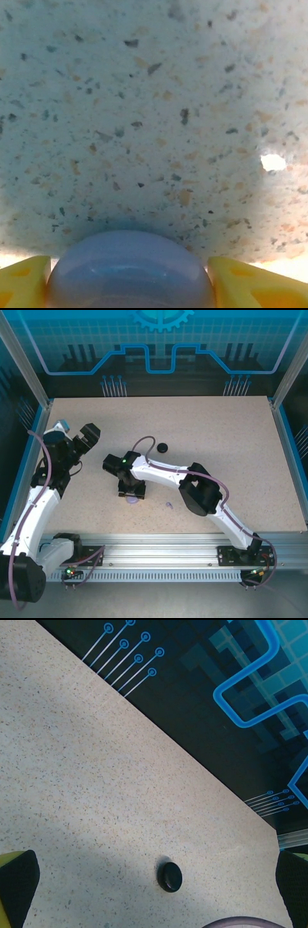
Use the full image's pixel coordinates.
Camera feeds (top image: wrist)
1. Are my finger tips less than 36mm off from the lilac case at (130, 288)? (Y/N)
Y
